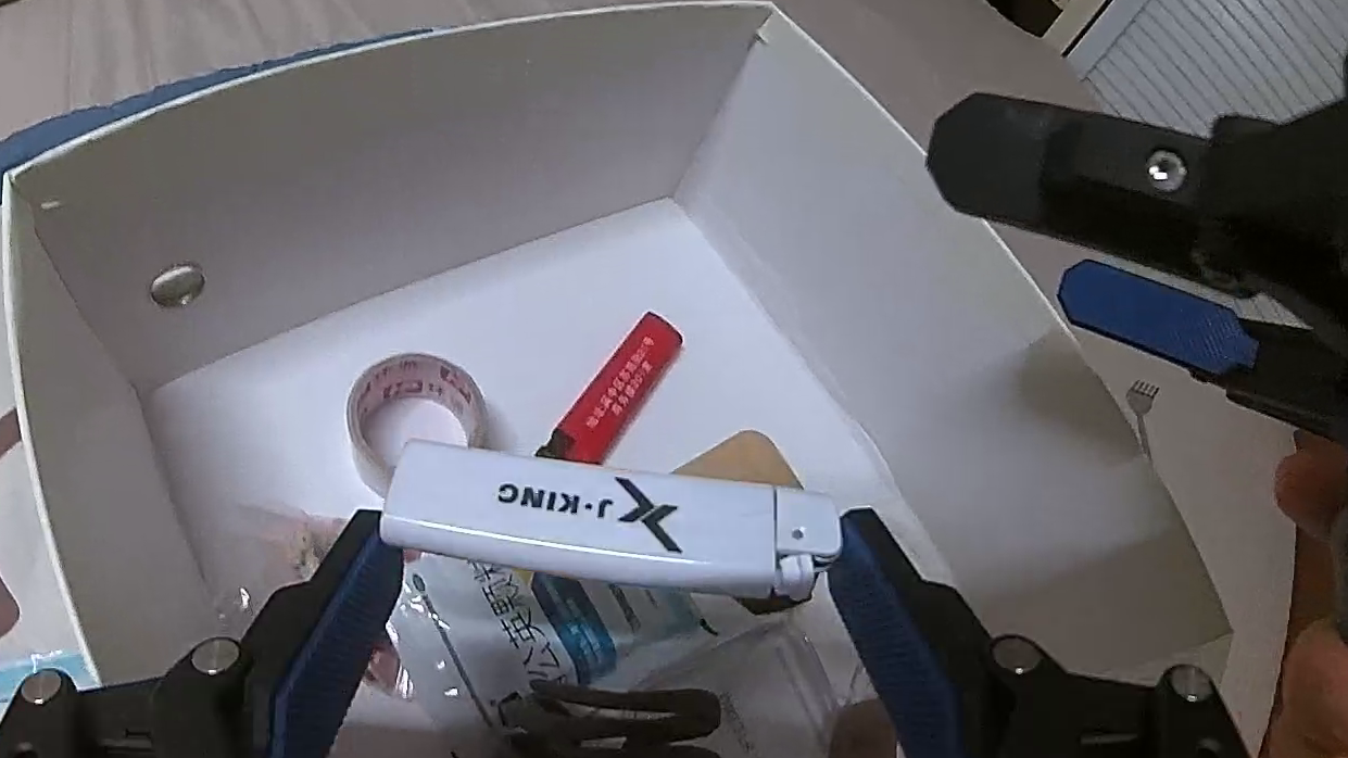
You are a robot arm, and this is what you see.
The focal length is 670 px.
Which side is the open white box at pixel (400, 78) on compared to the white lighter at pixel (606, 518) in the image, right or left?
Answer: left
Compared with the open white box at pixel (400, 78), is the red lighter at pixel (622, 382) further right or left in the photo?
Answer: right
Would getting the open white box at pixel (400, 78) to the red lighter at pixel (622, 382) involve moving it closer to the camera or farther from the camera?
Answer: farther
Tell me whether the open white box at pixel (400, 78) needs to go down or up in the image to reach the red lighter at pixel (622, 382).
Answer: down
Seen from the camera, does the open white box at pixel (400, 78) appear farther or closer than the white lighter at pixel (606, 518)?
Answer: farther
